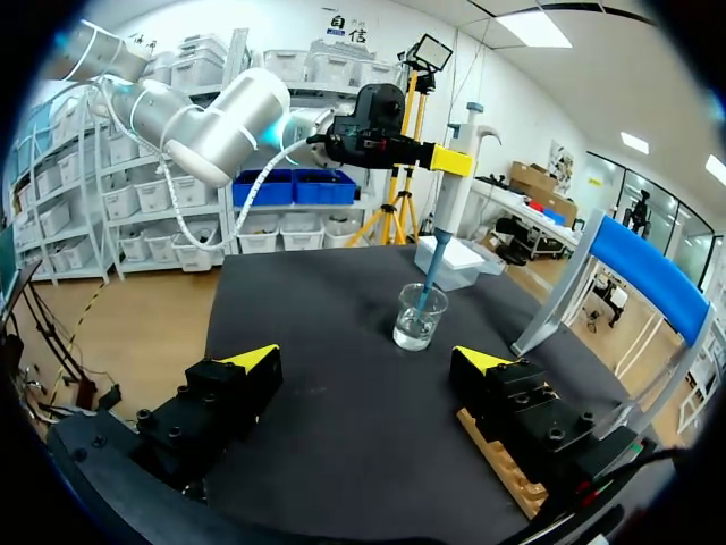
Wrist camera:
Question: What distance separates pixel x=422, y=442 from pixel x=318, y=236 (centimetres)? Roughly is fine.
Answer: 158 centimetres

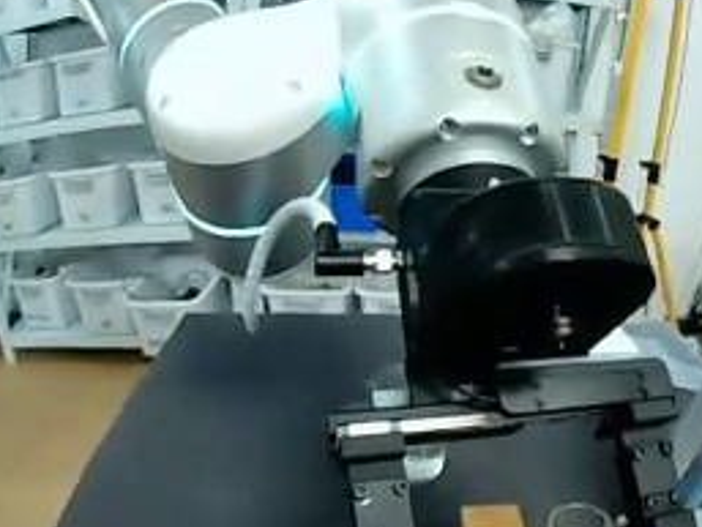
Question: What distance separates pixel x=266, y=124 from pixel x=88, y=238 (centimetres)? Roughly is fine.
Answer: 197 centimetres

